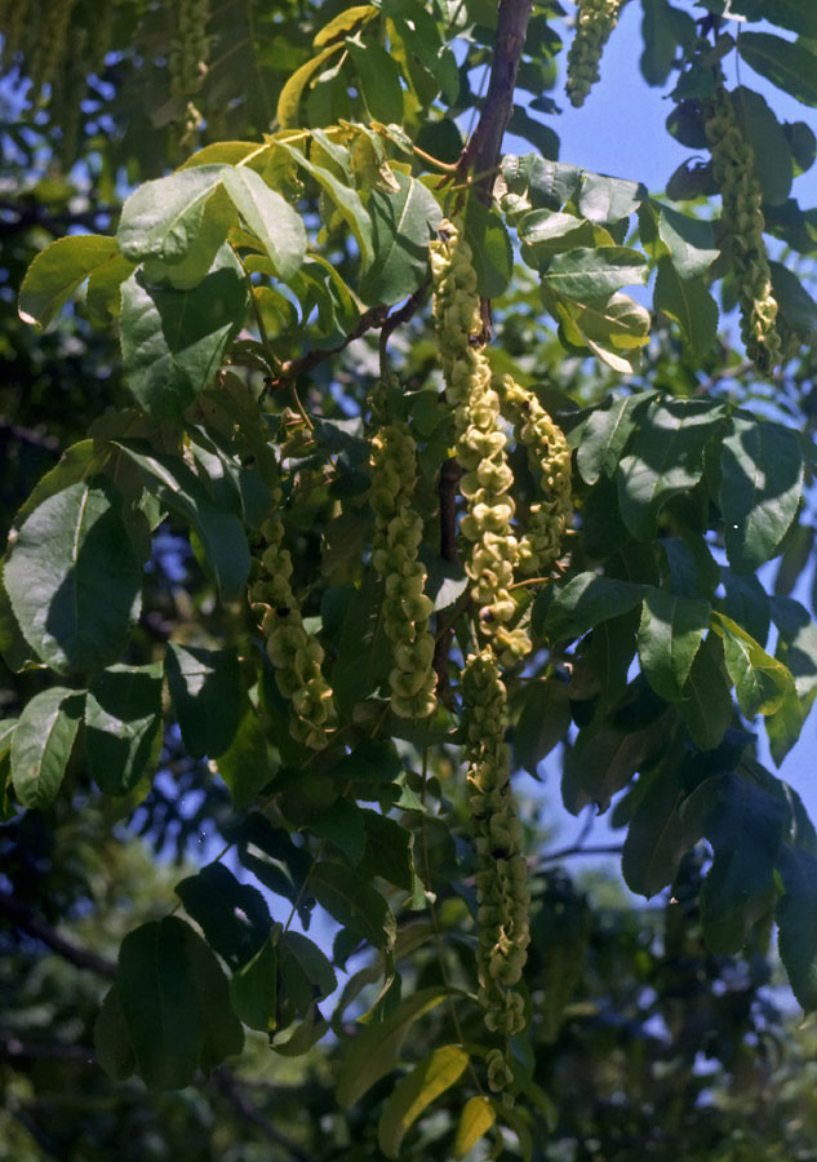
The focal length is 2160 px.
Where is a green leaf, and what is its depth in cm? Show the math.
Location: (740, 860)
Opposite edges: (724, 952), (753, 783)
Size in the image = √((753 - 724)² + (952 - 783)²) = 171 px
Physical size ≈ 10.3 cm
Depth = focal length · physical size / size in the image = 2160 · 10.3 / 171 = 130.1 cm
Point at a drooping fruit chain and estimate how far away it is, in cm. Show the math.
Location: (403, 571)
Opposite edges: (387, 424), (416, 715)
Size in the image = √((416 - 387)² + (715 - 424)²) = 292 px
Physical size ≈ 16.5 cm
Depth = focal length · physical size / size in the image = 2160 · 16.5 / 292 = 122.1 cm
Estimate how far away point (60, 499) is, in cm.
116.3
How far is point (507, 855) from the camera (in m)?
1.176
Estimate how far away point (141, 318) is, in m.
1.121
